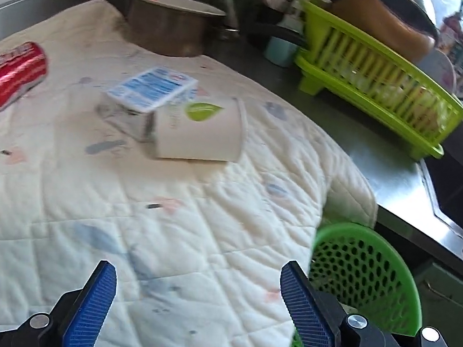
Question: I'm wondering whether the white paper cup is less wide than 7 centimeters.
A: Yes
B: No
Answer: B: No

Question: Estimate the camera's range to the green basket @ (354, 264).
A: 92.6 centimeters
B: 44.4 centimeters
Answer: B: 44.4 centimeters

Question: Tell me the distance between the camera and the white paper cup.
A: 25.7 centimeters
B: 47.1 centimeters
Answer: A: 25.7 centimeters

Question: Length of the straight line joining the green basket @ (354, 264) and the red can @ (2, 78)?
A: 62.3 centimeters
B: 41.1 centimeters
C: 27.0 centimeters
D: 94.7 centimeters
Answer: A: 62.3 centimeters

